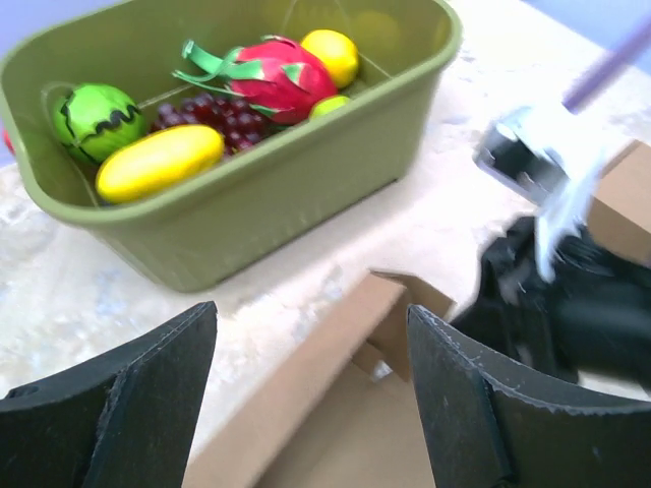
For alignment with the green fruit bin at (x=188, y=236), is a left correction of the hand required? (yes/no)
yes
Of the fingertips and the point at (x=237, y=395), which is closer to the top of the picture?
the fingertips
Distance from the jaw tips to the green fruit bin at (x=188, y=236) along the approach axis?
around 131 mm
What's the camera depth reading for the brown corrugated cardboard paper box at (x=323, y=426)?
around 335 mm
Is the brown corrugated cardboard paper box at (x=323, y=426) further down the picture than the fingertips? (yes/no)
yes
